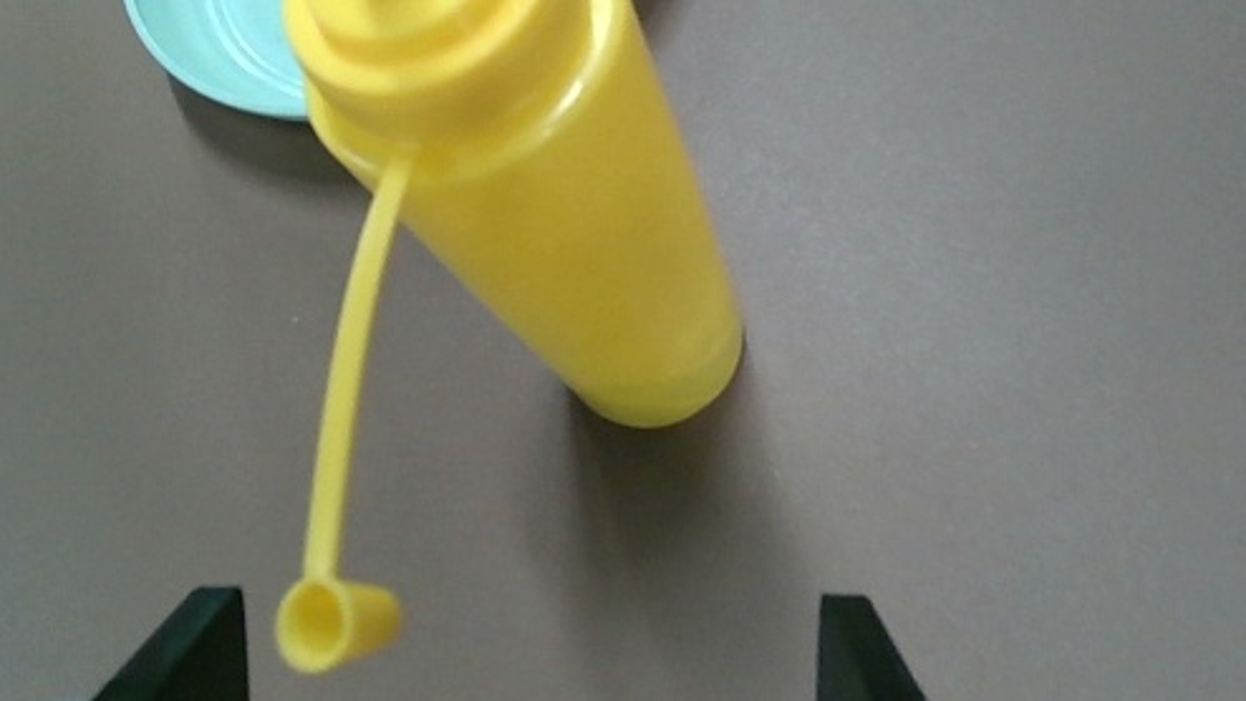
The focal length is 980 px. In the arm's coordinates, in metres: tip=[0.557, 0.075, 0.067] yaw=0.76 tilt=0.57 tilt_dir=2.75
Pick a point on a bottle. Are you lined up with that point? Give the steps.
Bottle: at (462, 28)
Going straight down, the gripper lands at: (542, 616)
Gap right in the picture ≈ 0.014 m, after correcting for the viewing angle (in raw pixels, the point is left of the landing spot)
Gap up in the picture ≈ 0.063 m
Picture right, in the arm's axes = (cos(yaw), sin(yaw)) = (cos(0.76), sin(0.76)) = (0.725, 0.689)
Picture up, in the arm's axes = (-sin(yaw), cos(yaw)) = (-0.689, 0.725)
Move = gap right × picture right + gap up × picture up = 0.014 × (0.725, 0.689) + 0.063 × (-0.689, 0.725) = (-0.033, 0.055) m
Goal = tip + move = (0.557, 0.075) + (-0.033, 0.055) = (0.524, 0.130) m
Length of the move = √((-0.033)² + 0.055²) = 0.064 m
Lined up (within 0.02 m)? 0.064 ≥ 0.02, so no
